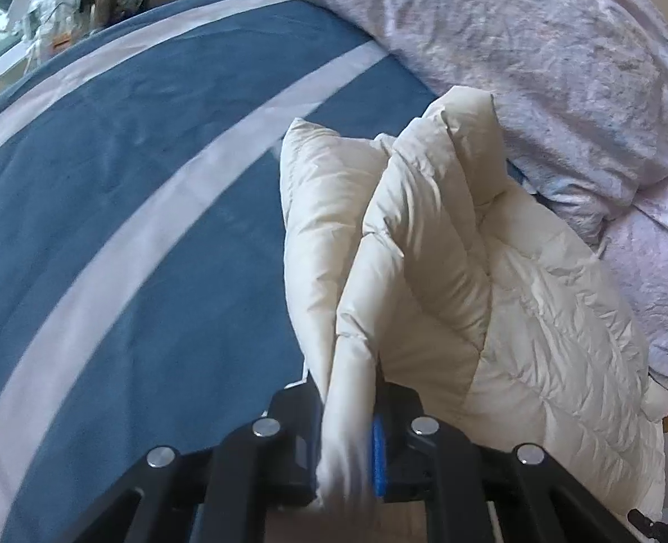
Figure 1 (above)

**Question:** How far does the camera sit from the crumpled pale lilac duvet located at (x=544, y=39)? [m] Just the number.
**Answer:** 0.276

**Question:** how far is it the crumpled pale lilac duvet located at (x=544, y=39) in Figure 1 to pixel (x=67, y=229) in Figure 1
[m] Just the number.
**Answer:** 0.470

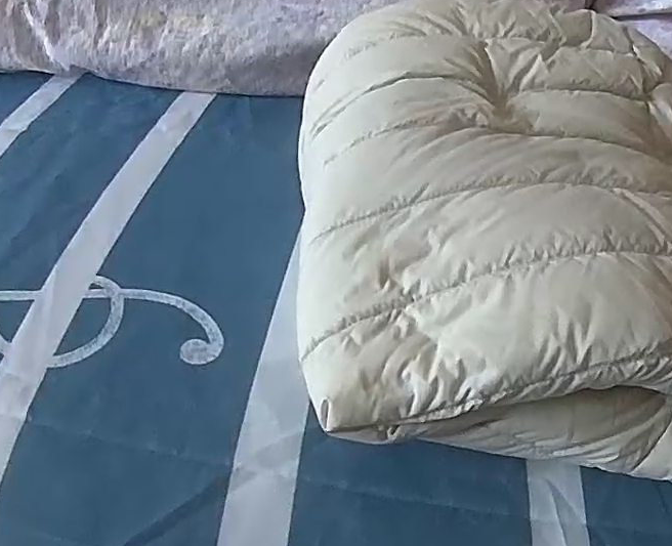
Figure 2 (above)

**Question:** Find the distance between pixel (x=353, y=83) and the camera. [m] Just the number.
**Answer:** 0.333

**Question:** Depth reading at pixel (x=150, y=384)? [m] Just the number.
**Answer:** 0.280

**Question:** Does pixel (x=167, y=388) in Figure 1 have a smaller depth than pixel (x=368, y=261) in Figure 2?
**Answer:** Yes.

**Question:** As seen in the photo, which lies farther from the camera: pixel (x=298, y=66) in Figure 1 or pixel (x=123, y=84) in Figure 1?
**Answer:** pixel (x=298, y=66) in Figure 1

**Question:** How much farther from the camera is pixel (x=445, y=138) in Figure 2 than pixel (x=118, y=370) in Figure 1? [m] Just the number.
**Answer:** 0.151

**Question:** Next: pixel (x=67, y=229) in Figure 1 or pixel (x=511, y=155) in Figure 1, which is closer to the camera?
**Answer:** pixel (x=67, y=229) in Figure 1

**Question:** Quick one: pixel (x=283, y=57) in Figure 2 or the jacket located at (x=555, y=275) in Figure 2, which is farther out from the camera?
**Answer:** pixel (x=283, y=57) in Figure 2

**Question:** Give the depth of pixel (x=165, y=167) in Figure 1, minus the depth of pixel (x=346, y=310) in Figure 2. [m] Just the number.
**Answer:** -0.074

